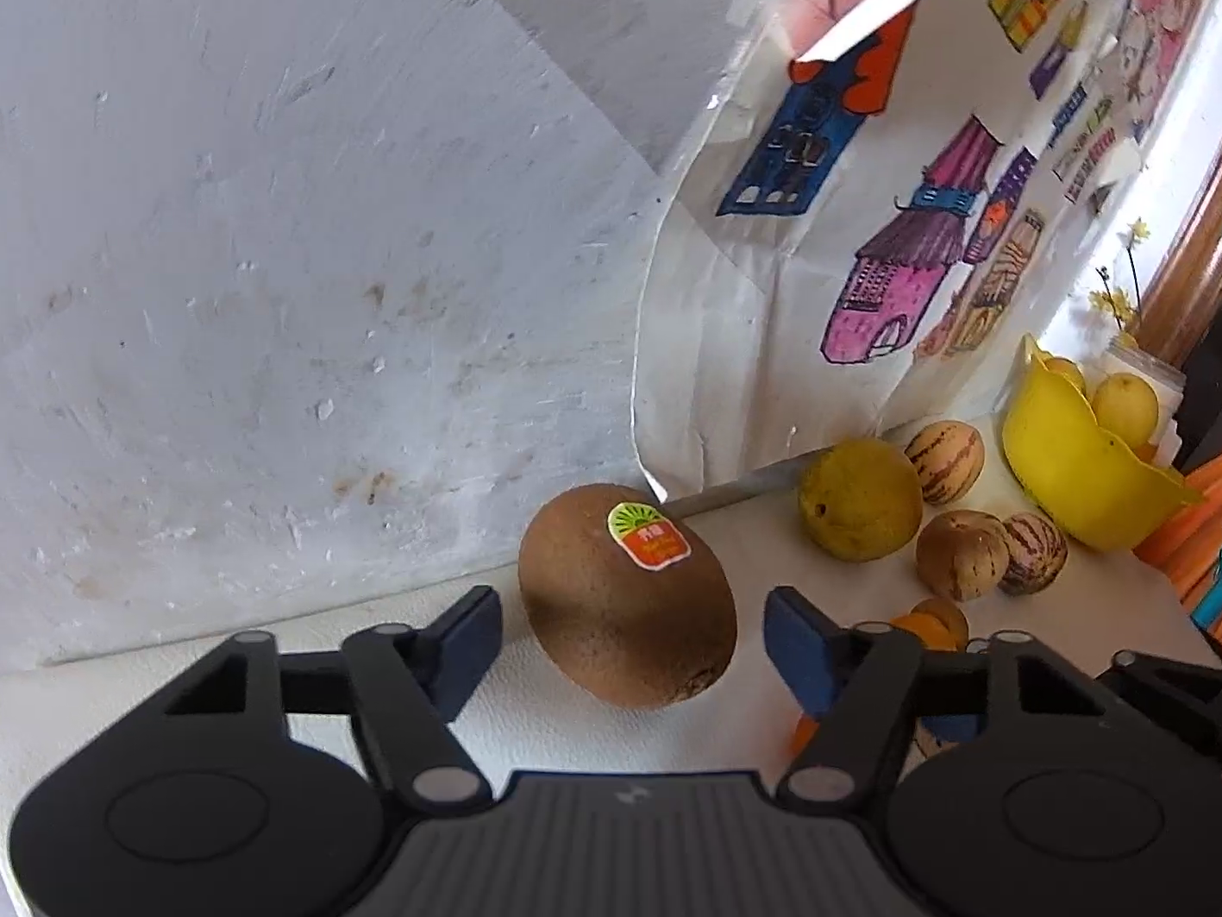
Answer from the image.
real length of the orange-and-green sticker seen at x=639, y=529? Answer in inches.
0.8
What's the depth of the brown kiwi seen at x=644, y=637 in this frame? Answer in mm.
143
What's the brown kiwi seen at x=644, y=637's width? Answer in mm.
61
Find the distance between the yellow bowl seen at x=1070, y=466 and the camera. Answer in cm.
39.9
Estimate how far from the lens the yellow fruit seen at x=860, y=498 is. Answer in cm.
24.4
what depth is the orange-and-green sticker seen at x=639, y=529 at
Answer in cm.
15.3
